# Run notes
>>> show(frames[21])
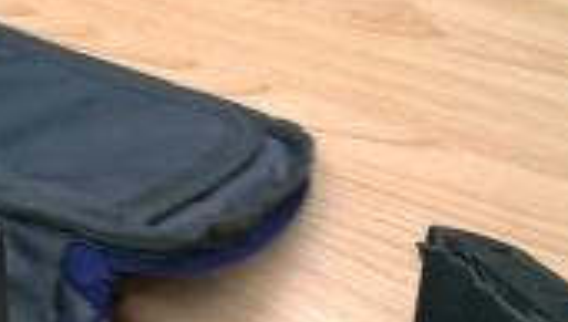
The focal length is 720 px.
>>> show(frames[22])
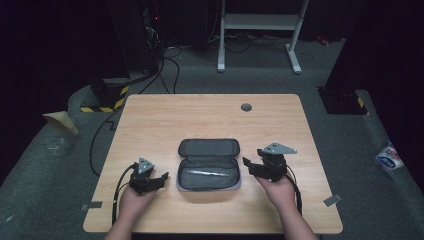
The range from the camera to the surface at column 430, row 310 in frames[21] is 10.0 cm.
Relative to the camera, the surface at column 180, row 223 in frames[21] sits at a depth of 18.3 cm.
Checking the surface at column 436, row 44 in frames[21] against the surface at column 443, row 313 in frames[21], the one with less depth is the surface at column 443, row 313 in frames[21].
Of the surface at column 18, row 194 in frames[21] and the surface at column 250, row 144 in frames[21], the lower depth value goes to the surface at column 18, row 194 in frames[21].
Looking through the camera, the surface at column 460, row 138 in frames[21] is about 27.2 cm away.
